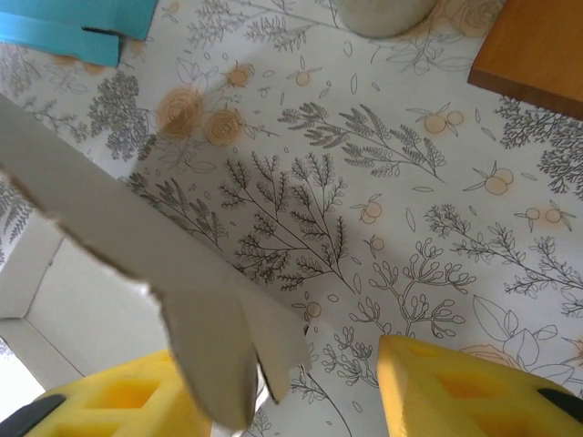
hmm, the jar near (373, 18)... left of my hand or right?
Right.
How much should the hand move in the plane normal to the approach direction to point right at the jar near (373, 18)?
4.6cm right, then 9.0cm up.
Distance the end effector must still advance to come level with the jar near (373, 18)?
16.3cm.
